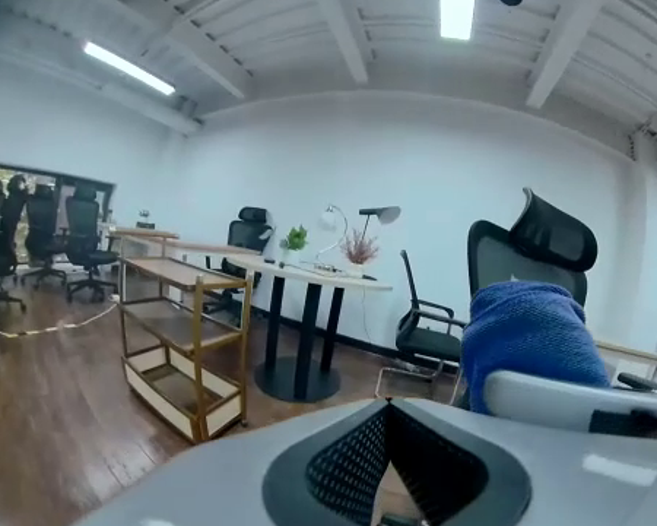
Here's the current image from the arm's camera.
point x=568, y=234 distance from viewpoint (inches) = 15.6
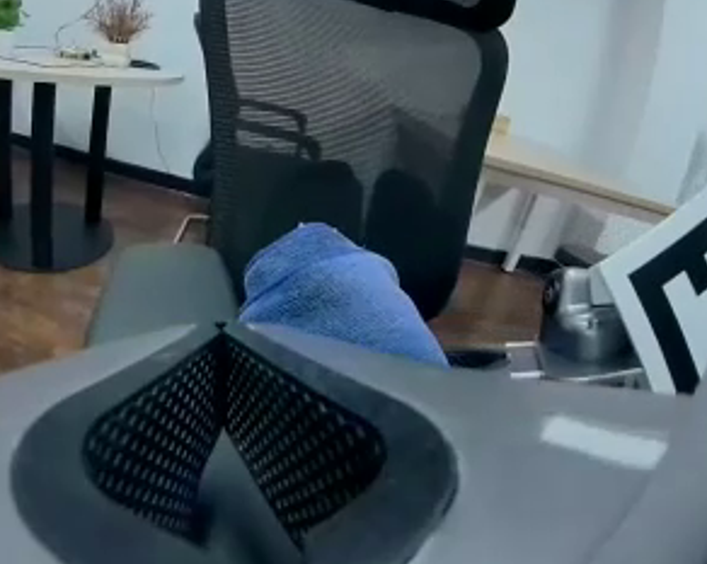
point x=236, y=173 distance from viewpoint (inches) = 15.7
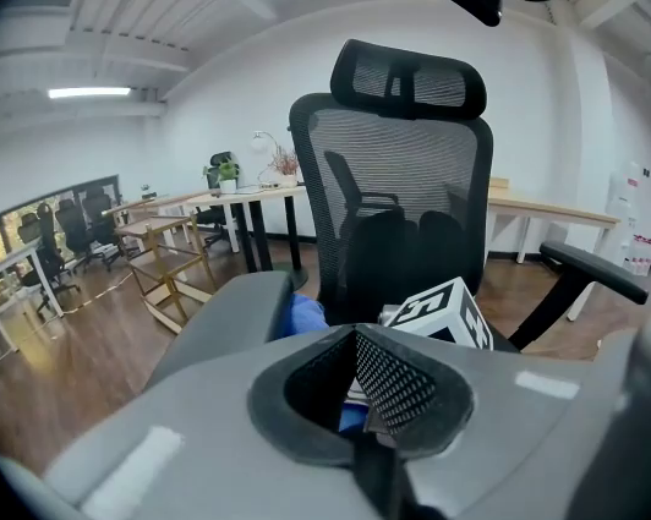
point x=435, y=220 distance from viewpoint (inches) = 14.8
